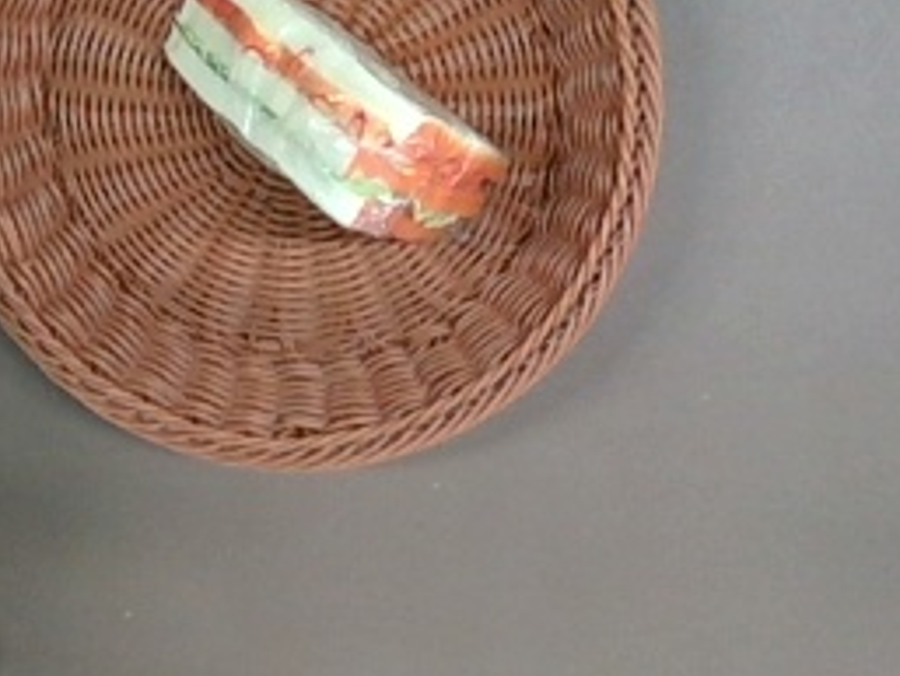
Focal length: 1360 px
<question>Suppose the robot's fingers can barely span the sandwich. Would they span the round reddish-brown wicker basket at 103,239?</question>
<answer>No</answer>
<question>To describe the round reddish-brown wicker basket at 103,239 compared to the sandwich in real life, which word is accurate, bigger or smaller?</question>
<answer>Bigger</answer>
